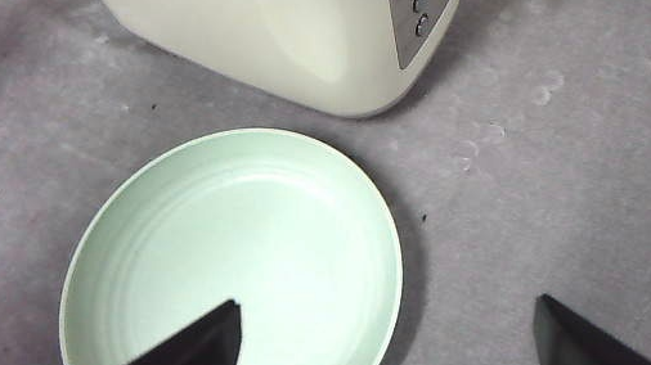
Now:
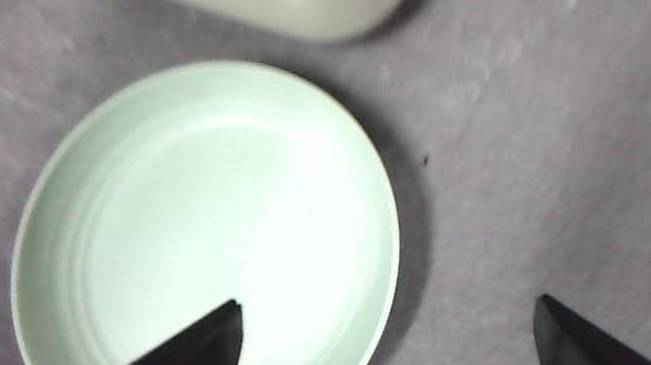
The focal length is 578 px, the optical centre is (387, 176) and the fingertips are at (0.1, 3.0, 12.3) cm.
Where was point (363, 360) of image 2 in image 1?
out of view
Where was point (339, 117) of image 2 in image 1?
[356, 175]
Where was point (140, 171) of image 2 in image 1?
[181, 215]
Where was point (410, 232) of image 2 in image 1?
[409, 276]
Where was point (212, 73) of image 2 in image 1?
[251, 136]
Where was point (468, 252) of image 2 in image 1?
[458, 295]
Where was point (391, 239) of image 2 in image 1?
[396, 275]
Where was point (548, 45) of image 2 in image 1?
[526, 131]
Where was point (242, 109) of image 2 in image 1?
[273, 168]
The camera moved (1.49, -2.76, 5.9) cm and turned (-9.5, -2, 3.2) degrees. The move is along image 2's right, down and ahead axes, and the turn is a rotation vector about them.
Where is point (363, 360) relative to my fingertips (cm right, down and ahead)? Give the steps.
Match in image 1: out of view, so can't triangulate
Depth ≈ 25.8 cm
Right of the camera = (x - centre x) × depth / focal length = (363 - 387) × 25.8 / 578 = -1.1 cm
Down from the camera = (y - centre y) × depth / focal length = (360 - 176) × 25.8 / 578 = 8.2 cm
From the fingertips = (right, down, depth) - fingertips = (-1.1, 8.2, 25.8) - (0.1, 3.0, 12.3) = (-1.2, 5.2, 13.5) cm
Between the fingers? no
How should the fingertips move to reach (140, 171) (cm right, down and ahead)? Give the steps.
Match in image 1: (181, 215)
Lens distortion: small
Corrected for the turn = (181, 215) rotated by (9.5, 2, -3.2) degrees = (203, 130)
Parallax in x = 203 - 140 = 63 px
Pixels from centre = 203 - 387 = -184 px
Depth = (focal length × move right - pixels from centre × move ahead) / parallax = (578 × 1.49 - (-184) × 5.9) / 63 = (861.22 - (-1085.6)) / 63 = 1946.82 / 63 = 30.9 cm
Right of the camera ≈ -13.1 cm
Down from the camera ≈ -0.3 cm
From the fingertips = (right, down, depth) - fingertips = (-13.1, -0.3, 30.9) - (0.1, 3.0, 12.3) = (-13.2, -3.3, 18.6) cm
Between the fingers? no
